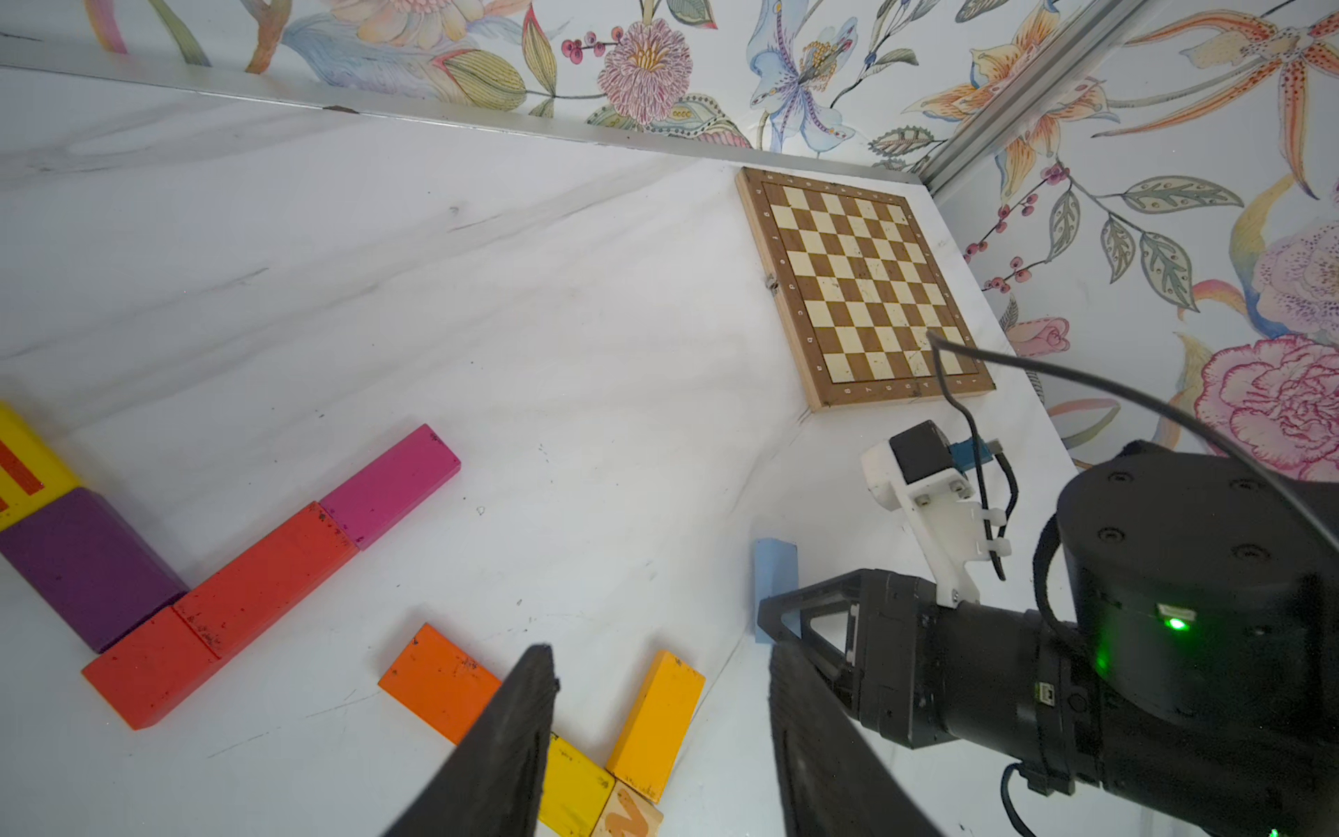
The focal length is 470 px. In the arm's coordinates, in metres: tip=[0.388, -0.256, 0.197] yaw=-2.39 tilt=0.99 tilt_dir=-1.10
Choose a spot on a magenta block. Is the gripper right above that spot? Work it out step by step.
Magenta block: at (383, 492)
Spot straight below the gripper: (529, 665)
Error right in the picture ≈ -0.083 m
Error up in the picture ≈ 0.074 m
Picture right, in the arm's axes = (cos(yaw), sin(yaw)) = (cos(-2.39), sin(-2.39)) = (-0.731, -0.683)
Picture up, in the arm's axes = (-sin(yaw), cos(yaw)) = (0.683, -0.731)
Move = error right * picture right + error up * picture up = -0.083 * (-0.731, -0.683) + 0.074 * (0.683, -0.731) = (0.111, 0.003) m
New position = tip + move = (0.388, -0.256) + (0.111, 0.003) = (0.499, -0.253) m
Length of the move = sqrt(0.111^2 + 0.003^2) = 0.111 m
Lined up (within 0.02 m)? 0.111 >= 0.02, so no
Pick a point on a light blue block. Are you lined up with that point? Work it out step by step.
Light blue block: at (774, 553)
Spot straight below the gripper: (529, 665)
Error right in the picture ≈ 0.148 m
Error up in the picture ≈ 0.060 m
Picture right, in the arm's axes = (cos(yaw), sin(yaw)) = (cos(-2.39), sin(-2.39)) = (-0.731, -0.683)
Picture up, in the arm's axes = (-sin(yaw), cos(yaw)) = (0.683, -0.731)
Move = error right * picture right + error up * picture up = 0.148 * (-0.731, -0.683) + 0.060 * (0.683, -0.731) = (-0.067, -0.145) m
New position = tip + move = (0.388, -0.256) + (-0.067, -0.145) = (0.321, -0.401) m
Length of the move = sqrt((-0.067)^2 + (-0.145)^2) = 0.160 m
Lined up (within 0.02 m)? 0.160 >= 0.02, so no
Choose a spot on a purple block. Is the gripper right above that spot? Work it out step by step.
Purple block: at (109, 556)
Spot straight below the gripper: (529, 665)
Error right in the picture ≈ -0.175 m
Error up in the picture ≈ 0.039 m
Picture right, in the arm's axes = (cos(yaw), sin(yaw)) = (cos(-2.39), sin(-2.39)) = (-0.731, -0.683)
Picture up, in the arm's axes = (-sin(yaw), cos(yaw)) = (0.683, -0.731)
Move = error right * picture right + error up * picture up = -0.175 * (-0.731, -0.683) + 0.039 * (0.683, -0.731) = (0.155, 0.091) m
New position = tip + move = (0.388, -0.256) + (0.155, 0.091) = (0.543, -0.165) m
Length of the move = sqrt(0.155^2 + 0.091^2) = 0.180 m
Lined up (within 0.02 m)? 0.180 >= 0.02, so no
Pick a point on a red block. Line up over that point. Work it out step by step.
Red block: at (253, 591)
Spot straight below the gripper: (529, 665)
Error right in the picture ≈ -0.123 m
Error up in the picture ≈ 0.028 m
Picture right, in the arm's axes = (cos(yaw), sin(yaw)) = (cos(-2.39), sin(-2.39)) = (-0.731, -0.683)
Picture up, in the arm's axes = (-sin(yaw), cos(yaw)) = (0.683, -0.731)
Move = error right * picture right + error up * picture up = -0.123 * (-0.731, -0.683) + 0.028 * (0.683, -0.731) = (0.109, 0.064) m
New position = tip + move = (0.388, -0.256) + (0.109, 0.064) = (0.497, -0.192) m
Length of the move = sqrt(0.109^2 + 0.064^2) = 0.126 m
Lined up before moving (within 0.02 m)? 0.126 >= 0.02, so no
